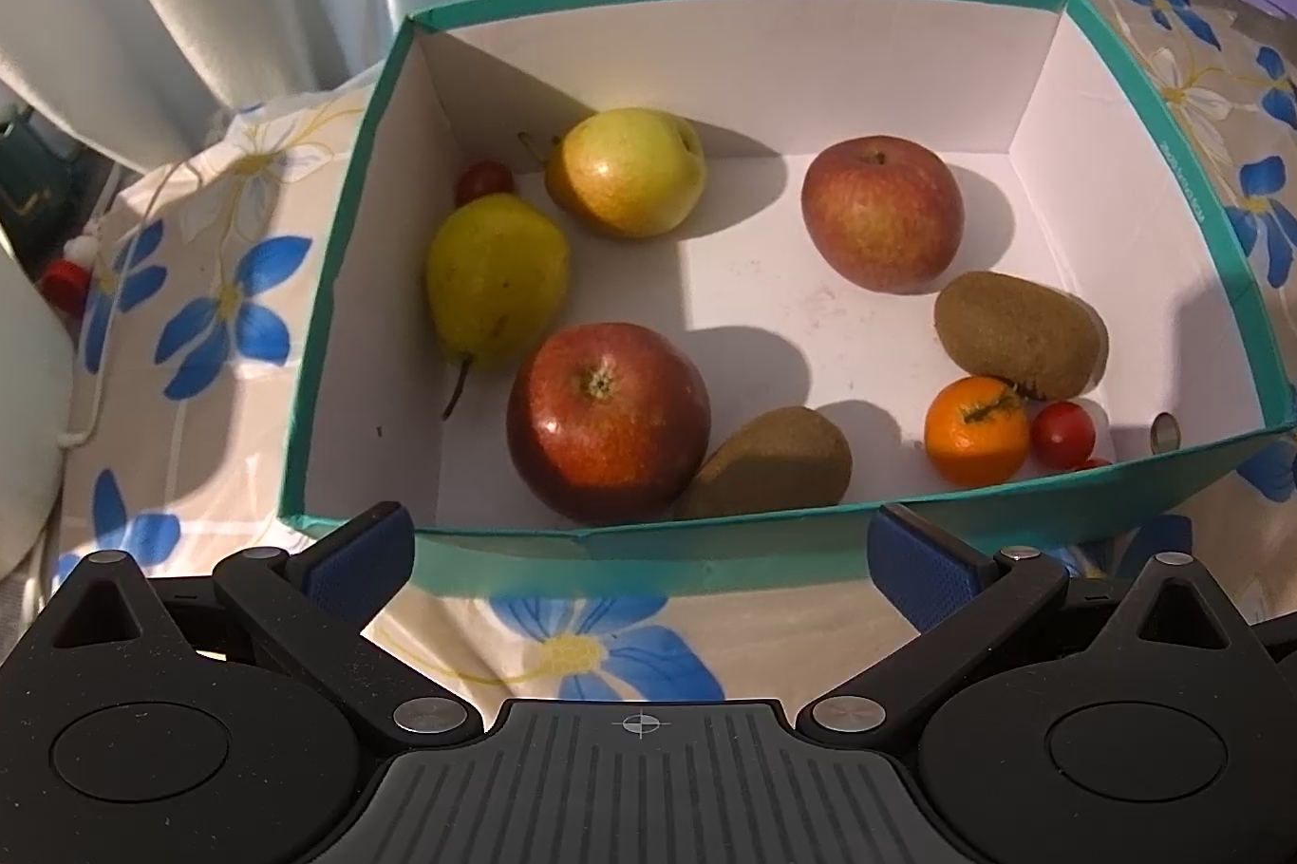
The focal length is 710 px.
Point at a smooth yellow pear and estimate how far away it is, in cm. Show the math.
Position in the image: (628, 171)
Endpoints: (565, 135), (697, 201)
Size in the image = sqrt((697 - 565)^2 + (201 - 135)^2) = 148 px
Actual size ≈ 6.1 cm
Depth = focal length * actual size / size in the image = 710 * 6.1 / 148 = 29.3 cm
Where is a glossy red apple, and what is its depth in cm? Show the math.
Position in the image: (607, 423)
Endpoints: (506, 427), (709, 418)
Size in the image = sqrt((709 - 506)^2 + (427 - 418)^2) = 203 px
Actual size ≈ 6.7 cm
Depth = focal length * actual size / size in the image = 710 * 6.7 / 203 = 23.4 cm
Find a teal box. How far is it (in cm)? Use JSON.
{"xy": [1081, 183], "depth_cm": 26.3}
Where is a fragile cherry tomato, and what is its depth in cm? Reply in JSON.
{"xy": [1061, 432], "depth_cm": 23.6}
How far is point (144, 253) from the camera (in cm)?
35.7
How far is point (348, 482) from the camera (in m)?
0.196
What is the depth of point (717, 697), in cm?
22.6
